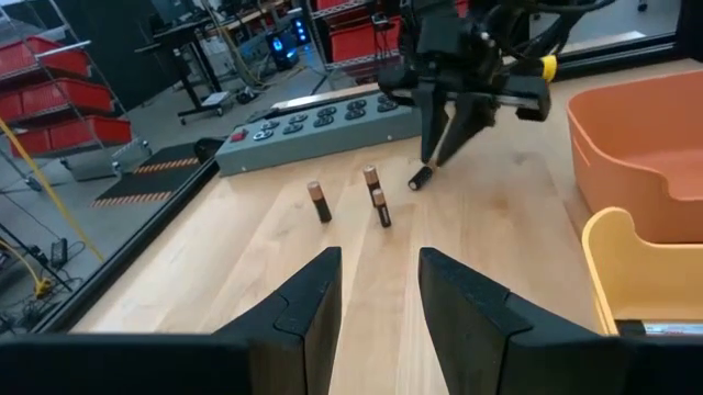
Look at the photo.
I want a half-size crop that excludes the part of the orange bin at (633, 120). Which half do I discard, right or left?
Right.
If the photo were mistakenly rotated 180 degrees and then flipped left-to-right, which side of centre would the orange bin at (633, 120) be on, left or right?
Right.
